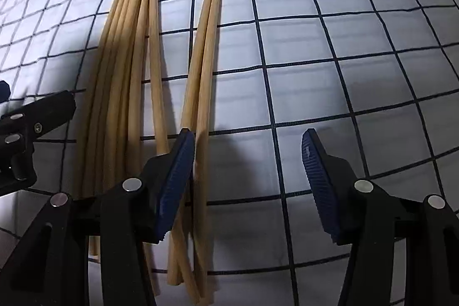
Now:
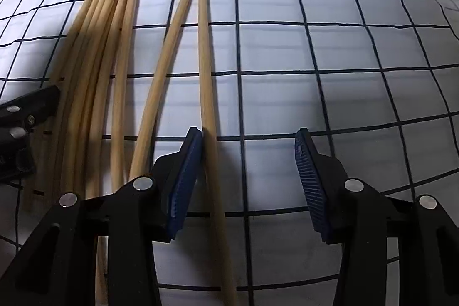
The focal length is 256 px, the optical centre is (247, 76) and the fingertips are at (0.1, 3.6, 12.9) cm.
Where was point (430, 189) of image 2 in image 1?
[451, 161]
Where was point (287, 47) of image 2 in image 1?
[305, 39]
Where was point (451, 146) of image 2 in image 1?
out of view
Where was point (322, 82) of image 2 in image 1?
[341, 68]
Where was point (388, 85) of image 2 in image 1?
[402, 65]
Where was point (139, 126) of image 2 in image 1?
[178, 124]
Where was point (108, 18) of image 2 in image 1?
[132, 27]
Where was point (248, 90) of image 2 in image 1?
[274, 82]
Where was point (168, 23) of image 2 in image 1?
[191, 27]
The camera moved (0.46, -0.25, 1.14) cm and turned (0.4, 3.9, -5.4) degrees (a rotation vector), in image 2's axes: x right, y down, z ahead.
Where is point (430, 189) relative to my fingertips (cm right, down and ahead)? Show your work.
Same point in image 1: (451, 161)
Lens distortion: too large to triangulate
Depth by eye: about 11.2 cm
Right of the camera: about 10.9 cm
Down from the camera: about 6.7 cm
From the fingertips = (right, down, depth) - fingertips = (10.9, 6.7, 11.2) - (0.1, 3.6, 12.9) = (10.8, 3.1, -1.7) cm
Between the fingers? no
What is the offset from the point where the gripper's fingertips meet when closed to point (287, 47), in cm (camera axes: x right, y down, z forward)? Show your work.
Same point in image 1: (305, 39)
Lens distortion: small
With the camera's turn undone = (305, 39) rotated by (-0.4, -3.9, 5.4) degrees = (290, 46)
Shift in x = 290 - 287 = 3 px, too small to triangulate
Depth by eye: about 16.1 cm
Right of the camera = (x - centre x) * depth / focal length = (287 - 247) * 16.1 / 256 = 2.5 cm
Down from the camera = (y - centre y) * depth / focal length = (47 - 76) * 16.1 / 256 = -1.8 cm
From the fingertips = (right, down, depth) - fingertips = (2.5, -1.8, 16.1) - (0.1, 3.6, 12.9) = (2.4, -5.4, 3.2) cm
Between the fingers? no
